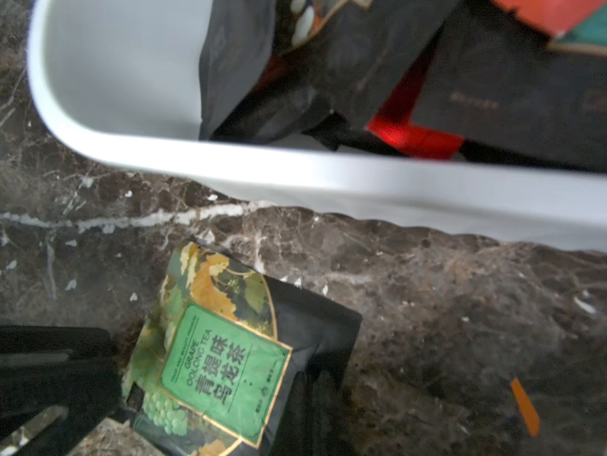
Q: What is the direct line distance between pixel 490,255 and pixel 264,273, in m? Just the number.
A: 0.09
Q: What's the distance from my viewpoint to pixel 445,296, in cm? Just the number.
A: 9
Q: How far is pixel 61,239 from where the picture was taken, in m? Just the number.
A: 0.15
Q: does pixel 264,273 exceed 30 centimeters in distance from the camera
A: nope
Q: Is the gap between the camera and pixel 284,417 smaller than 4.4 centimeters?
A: nope
